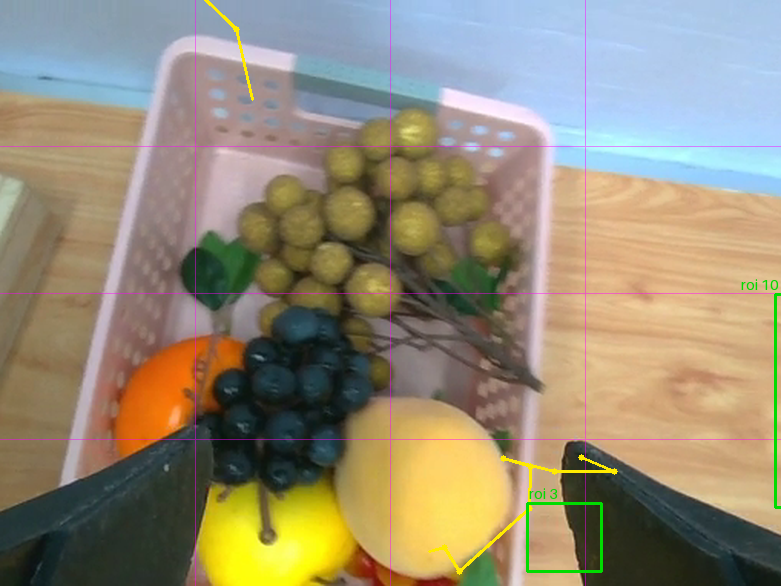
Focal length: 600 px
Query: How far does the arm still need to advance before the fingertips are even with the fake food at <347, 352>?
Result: 110 mm along the approach axis.
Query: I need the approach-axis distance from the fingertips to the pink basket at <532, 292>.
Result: About 154 mm, forward only.
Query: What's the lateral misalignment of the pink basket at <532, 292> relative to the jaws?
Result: Approximately 74 mm to the right.
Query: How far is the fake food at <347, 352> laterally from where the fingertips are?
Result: 21 mm to the left or so.
